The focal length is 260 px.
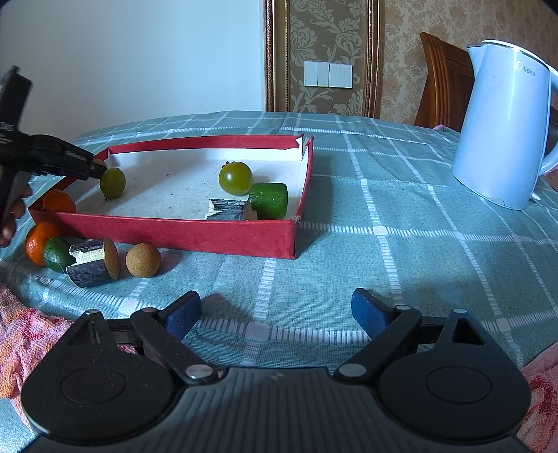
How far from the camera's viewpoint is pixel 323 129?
0.476m

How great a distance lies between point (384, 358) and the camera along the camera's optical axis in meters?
0.060

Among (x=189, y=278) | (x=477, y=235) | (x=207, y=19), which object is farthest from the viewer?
(x=207, y=19)

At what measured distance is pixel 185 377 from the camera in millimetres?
53

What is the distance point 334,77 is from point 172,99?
585mm

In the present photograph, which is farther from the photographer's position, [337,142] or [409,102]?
[409,102]

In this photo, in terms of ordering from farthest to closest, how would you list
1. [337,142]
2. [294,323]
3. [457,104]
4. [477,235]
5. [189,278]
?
1. [457,104]
2. [337,142]
3. [477,235]
4. [189,278]
5. [294,323]

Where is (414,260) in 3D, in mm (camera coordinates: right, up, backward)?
(110, -23, -187)

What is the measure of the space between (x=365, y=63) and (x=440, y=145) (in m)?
0.520

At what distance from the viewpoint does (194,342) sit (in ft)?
0.448

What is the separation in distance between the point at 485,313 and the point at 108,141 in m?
0.726

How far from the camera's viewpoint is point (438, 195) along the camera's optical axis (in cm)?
27.3

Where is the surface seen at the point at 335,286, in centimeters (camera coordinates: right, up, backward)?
(3.9, -3.7, -17.1)

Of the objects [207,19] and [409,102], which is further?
[409,102]

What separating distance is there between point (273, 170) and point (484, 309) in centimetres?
26.5

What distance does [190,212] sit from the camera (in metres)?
0.244

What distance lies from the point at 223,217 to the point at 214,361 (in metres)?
0.097

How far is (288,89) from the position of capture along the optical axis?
2.567ft

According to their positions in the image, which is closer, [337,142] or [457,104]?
[337,142]

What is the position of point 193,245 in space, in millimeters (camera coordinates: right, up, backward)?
(-63, -10, -191)

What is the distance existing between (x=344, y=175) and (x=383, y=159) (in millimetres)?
99

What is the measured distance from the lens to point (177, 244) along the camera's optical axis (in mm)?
192

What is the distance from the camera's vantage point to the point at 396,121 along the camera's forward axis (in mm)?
947
